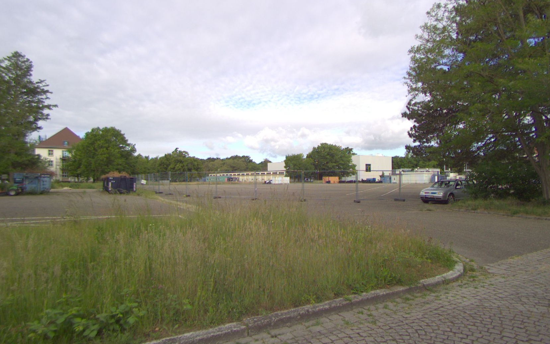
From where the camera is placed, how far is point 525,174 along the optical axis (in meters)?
16.2

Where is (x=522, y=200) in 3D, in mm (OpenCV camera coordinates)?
(11651, 1291, 15930)

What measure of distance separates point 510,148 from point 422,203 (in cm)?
582

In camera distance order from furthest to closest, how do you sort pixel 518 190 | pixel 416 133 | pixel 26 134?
pixel 26 134 > pixel 416 133 > pixel 518 190

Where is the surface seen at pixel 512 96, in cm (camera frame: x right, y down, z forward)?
(1078, -329, 1531)

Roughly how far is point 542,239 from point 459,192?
11.4m

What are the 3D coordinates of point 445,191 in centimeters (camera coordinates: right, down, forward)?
(1007, 110, 1979)

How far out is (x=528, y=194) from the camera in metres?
16.7

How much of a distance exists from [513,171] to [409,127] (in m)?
9.52

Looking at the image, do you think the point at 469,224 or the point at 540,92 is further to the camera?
the point at 540,92

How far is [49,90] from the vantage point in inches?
2992

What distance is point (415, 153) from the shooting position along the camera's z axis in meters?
25.3

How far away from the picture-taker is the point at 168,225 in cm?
734

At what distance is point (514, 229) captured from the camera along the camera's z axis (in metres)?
9.90

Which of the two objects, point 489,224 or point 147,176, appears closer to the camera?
point 489,224

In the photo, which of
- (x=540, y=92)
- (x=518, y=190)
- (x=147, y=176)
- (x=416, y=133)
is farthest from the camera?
(x=147, y=176)

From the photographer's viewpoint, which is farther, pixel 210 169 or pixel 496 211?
pixel 210 169

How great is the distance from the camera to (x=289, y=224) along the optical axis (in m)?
6.47

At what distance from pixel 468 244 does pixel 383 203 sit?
11.3 m

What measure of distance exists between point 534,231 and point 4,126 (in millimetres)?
30749

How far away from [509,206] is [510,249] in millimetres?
8621

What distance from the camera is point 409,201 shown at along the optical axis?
779 inches

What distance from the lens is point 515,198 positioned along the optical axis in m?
16.1
